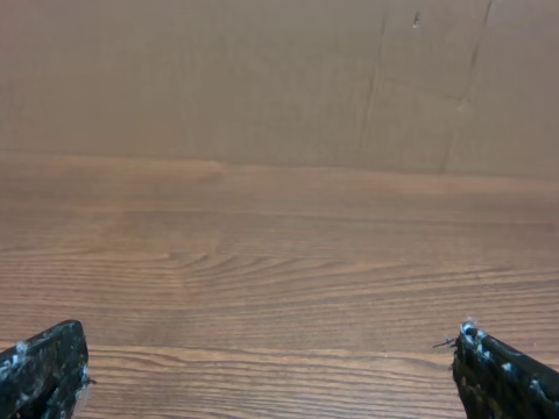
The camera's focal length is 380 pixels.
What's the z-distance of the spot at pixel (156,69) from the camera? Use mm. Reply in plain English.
The distance between the lens and the spot at pixel (156,69) is 552 millimetres.
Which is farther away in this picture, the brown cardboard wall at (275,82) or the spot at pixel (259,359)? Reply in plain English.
For the brown cardboard wall at (275,82) versus the spot at pixel (259,359), the deeper object is the brown cardboard wall at (275,82).
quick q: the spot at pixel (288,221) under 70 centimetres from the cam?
yes
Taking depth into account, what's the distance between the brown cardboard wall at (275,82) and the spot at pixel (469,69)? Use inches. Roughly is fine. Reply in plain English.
Measured in 3D, the distance from the brown cardboard wall at (275,82) to the spot at pixel (469,69) is 11 inches.
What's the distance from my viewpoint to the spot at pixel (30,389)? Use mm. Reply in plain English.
The spot at pixel (30,389) lies at roughly 73 millimetres from the camera.
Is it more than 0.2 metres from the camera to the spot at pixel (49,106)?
yes
